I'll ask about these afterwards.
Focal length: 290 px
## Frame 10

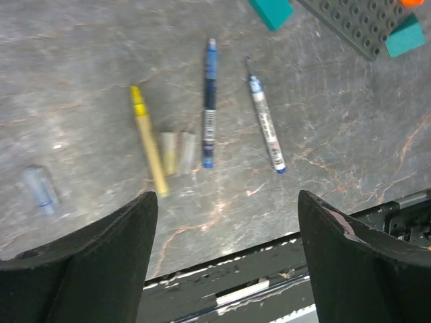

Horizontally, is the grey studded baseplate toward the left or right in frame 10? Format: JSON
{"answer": "right"}

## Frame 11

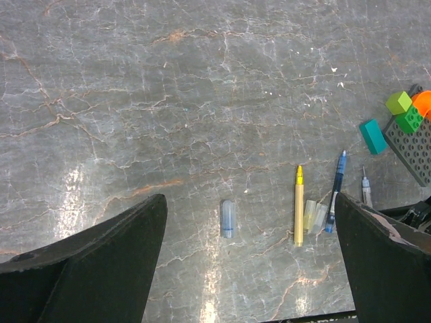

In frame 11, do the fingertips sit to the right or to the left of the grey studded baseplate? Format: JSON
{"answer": "left"}

